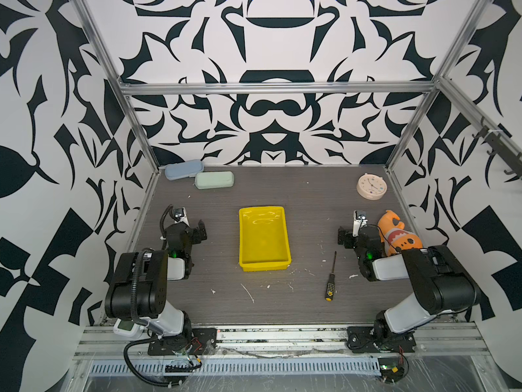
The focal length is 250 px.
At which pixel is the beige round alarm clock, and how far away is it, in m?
(371, 187), 1.122 m
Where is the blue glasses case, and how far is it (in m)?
(172, 171), 1.181 m
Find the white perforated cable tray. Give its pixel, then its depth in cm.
(296, 365), 71.8 cm
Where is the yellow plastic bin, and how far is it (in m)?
(264, 245), 0.972 m
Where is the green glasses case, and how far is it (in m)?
(217, 178), 1.145 m
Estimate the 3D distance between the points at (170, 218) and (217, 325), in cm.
37.5
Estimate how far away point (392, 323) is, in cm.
63.8
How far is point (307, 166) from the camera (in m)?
1.27
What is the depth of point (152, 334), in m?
0.76
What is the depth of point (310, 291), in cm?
85.8
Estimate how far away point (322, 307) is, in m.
0.82
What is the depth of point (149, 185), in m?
1.24
